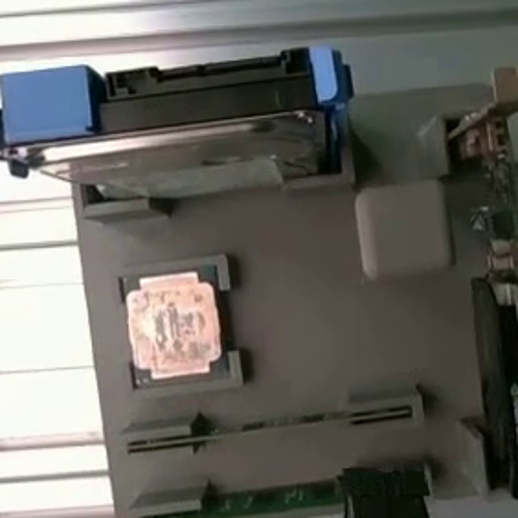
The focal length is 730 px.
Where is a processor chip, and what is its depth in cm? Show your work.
Pixel: (175, 331)
Edges: (167, 276), (180, 375)
Size in the image = sqrt((180 - 167)**2 + (375 - 276)**2) = 100 px
Physical size ~ 4.8 cm
Depth = focal length * physical size / size in the image = 730 * 4.8 / 100 = 35.0 cm
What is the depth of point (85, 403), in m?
0.370
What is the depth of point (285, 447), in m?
0.363
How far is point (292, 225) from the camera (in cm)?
36.2
